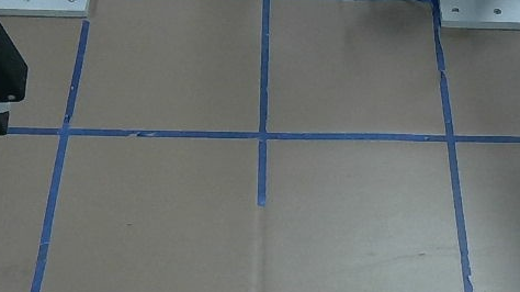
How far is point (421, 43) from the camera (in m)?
1.06
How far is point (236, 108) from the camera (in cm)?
99.1
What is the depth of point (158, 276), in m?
0.87
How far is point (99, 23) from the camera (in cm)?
104.8
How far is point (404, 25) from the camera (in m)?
1.08
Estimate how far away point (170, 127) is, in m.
0.97
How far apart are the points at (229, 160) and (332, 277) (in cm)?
20.0
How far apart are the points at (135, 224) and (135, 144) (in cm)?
11.2
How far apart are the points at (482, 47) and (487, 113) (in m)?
0.11
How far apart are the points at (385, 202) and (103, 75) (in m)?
0.41
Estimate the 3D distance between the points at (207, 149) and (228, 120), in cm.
5.5
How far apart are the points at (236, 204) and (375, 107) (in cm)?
23.0
